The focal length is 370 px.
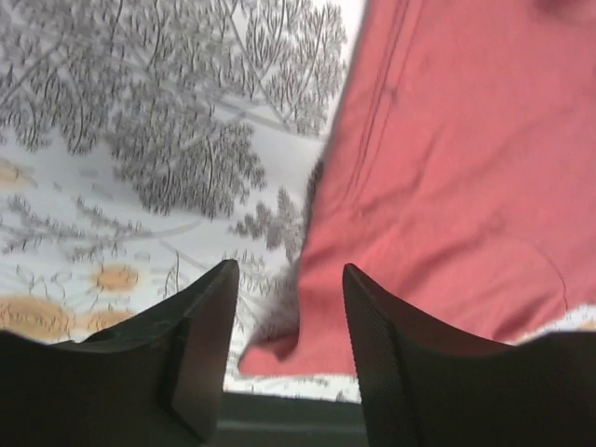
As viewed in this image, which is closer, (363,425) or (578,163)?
(363,425)

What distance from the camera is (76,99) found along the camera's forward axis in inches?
4.87

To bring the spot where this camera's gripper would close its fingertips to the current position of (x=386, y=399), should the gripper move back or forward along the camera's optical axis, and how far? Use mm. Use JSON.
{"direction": "back", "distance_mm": 70}

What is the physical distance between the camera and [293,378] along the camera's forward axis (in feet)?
0.91

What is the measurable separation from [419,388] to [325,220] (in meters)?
0.12

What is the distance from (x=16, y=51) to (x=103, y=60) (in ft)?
0.08

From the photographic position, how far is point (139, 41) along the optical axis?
4.54 inches

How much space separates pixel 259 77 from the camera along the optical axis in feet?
0.42

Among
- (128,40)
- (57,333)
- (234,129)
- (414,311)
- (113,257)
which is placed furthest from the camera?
(57,333)

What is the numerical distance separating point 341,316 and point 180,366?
0.16m

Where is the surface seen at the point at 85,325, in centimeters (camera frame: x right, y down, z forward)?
(-11.4, 5.5, 20.1)

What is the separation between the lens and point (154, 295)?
0.634ft

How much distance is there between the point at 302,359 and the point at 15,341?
22.8 centimetres

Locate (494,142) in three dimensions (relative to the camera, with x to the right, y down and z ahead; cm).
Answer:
(9.1, -3.7, 16.1)

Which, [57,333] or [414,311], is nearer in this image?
[414,311]

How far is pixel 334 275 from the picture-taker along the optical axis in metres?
0.20

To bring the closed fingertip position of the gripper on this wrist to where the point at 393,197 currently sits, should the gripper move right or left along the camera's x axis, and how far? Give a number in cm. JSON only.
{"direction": "right", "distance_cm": 5.0}

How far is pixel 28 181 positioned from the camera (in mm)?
140

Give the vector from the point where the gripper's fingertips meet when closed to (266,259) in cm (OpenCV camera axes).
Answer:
(-1.1, -0.1, 3.9)

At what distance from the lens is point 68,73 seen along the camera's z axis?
11.8cm

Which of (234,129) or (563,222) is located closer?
(234,129)

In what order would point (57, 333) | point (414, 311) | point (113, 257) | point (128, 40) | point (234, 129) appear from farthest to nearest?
point (57, 333) > point (113, 257) > point (234, 129) > point (128, 40) > point (414, 311)

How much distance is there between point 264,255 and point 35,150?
105 millimetres

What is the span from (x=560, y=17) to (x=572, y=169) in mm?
80

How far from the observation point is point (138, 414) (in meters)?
0.06

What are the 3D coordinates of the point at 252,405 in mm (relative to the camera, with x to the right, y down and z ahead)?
(-31, 146, 297)

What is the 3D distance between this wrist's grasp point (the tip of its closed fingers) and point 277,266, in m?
0.04
